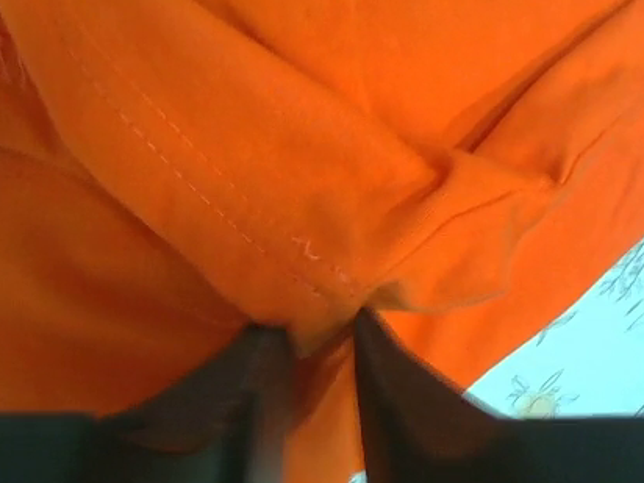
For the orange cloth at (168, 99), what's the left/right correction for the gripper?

1.1 in to the left

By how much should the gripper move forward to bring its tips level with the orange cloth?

0.6 in

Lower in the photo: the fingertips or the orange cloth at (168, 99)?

the fingertips

